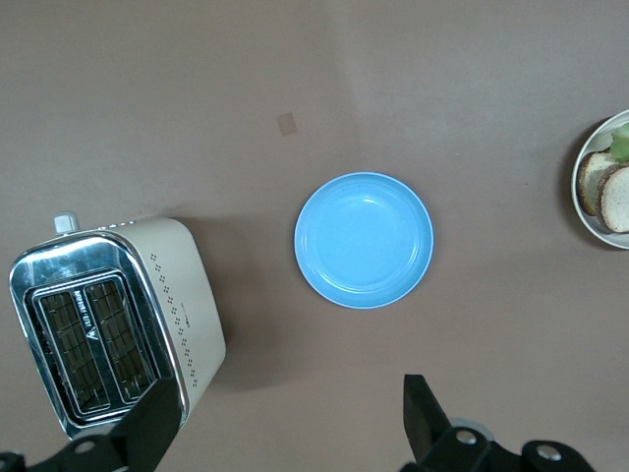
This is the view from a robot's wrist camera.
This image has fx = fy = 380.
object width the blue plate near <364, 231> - 19.7cm.
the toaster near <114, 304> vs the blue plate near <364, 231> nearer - The toaster.
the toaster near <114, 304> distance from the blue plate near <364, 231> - 33.5cm.
